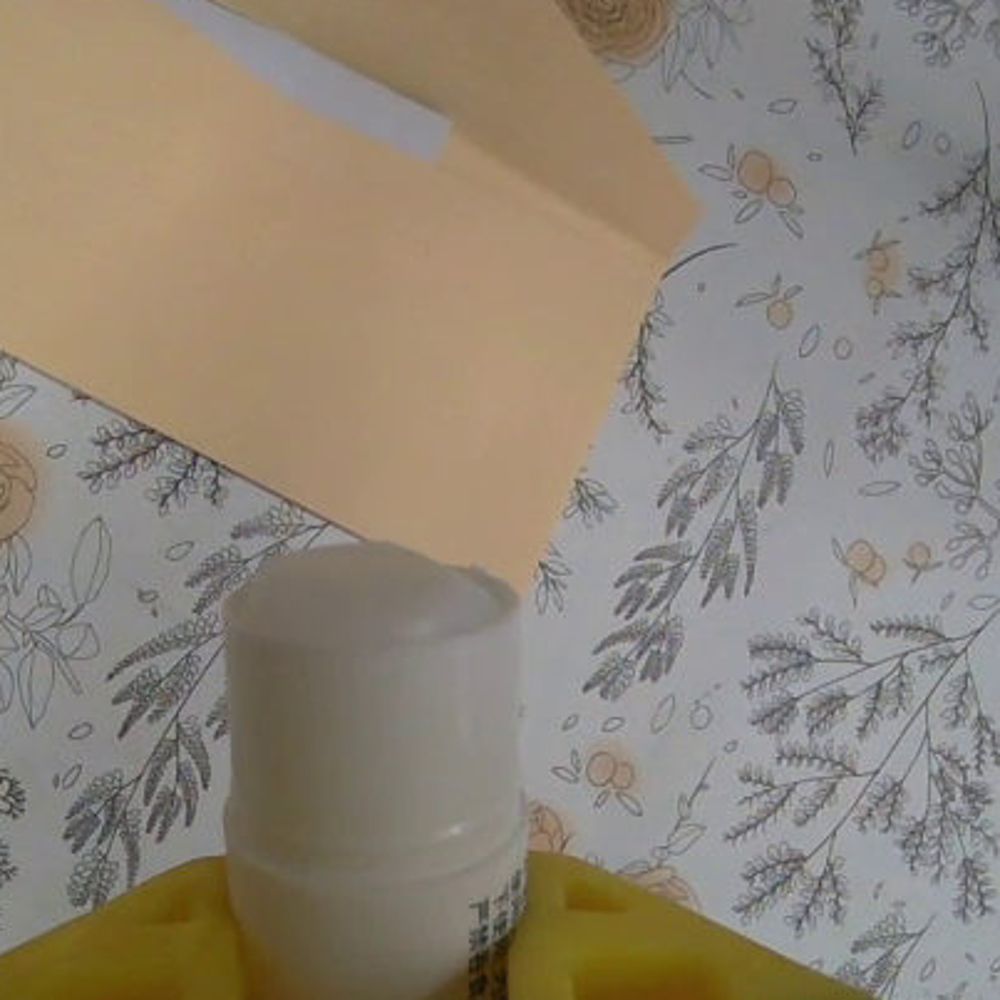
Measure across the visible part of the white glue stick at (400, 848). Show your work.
True size ≈ 2.3 cm
Edge pixels: (229, 850), (524, 847)
Apparent size = sqrt((524 - 229)^2 + (850 - 847)^2) = 295 px
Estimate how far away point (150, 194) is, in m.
0.237
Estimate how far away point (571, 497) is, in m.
0.256
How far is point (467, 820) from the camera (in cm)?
7.1
